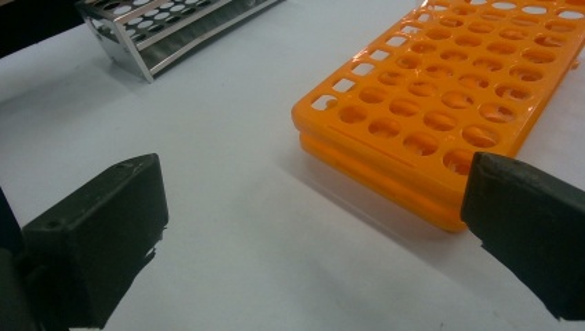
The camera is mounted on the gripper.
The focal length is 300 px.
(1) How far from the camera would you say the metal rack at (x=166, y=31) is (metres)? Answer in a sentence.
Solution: The metal rack at (x=166, y=31) lies at roughly 0.331 metres from the camera.
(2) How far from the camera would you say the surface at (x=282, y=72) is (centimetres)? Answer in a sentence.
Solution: From where the picture was taken, the surface at (x=282, y=72) is about 31.8 centimetres away.
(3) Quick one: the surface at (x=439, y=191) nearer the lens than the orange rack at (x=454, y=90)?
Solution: Yep
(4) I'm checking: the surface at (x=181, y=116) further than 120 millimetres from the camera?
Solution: Yep
